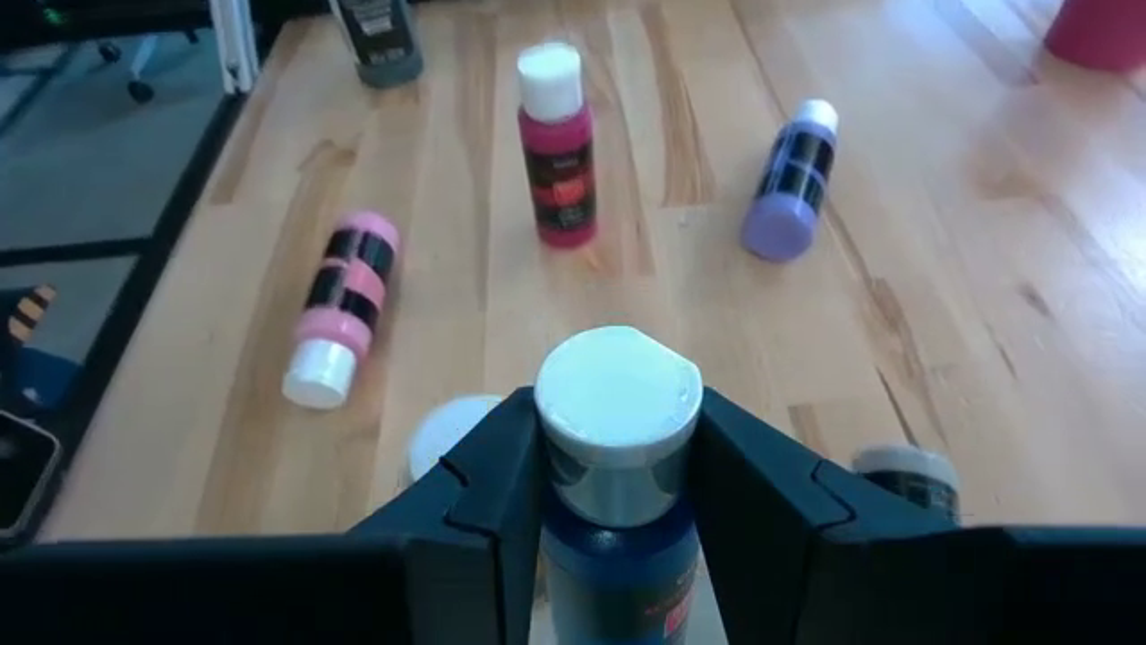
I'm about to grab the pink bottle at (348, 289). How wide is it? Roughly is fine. 31 millimeters
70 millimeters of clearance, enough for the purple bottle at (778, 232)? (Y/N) Y
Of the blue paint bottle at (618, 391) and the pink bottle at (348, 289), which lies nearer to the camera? The blue paint bottle
